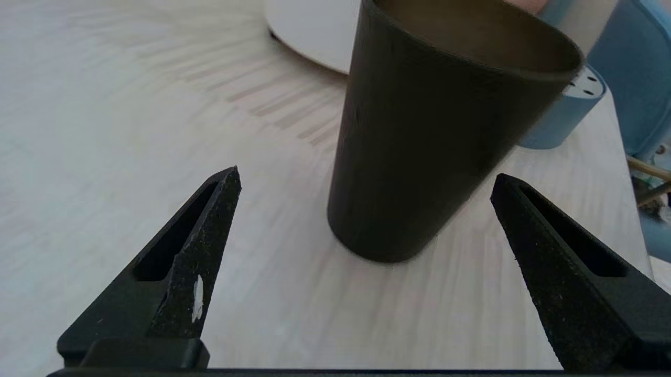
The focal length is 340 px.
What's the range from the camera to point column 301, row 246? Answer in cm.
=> 19.0 cm
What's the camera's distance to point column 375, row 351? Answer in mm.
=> 158 mm
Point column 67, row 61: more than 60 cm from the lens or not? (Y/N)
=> N
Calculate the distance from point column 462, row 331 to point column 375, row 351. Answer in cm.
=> 4.9 cm
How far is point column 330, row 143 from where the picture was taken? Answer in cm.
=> 25.7 cm
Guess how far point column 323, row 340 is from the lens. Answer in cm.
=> 15.7 cm
